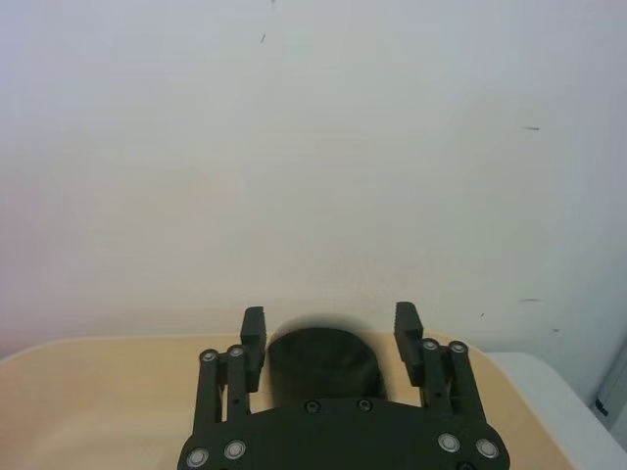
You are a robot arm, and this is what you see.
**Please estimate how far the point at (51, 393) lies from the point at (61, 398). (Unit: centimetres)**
0.9cm

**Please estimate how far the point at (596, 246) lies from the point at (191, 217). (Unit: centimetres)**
37.4cm

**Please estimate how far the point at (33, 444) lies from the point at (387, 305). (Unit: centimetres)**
30.5cm

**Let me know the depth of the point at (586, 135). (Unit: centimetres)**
30.8cm

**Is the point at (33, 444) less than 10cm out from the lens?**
no

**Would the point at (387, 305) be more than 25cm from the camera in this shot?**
yes

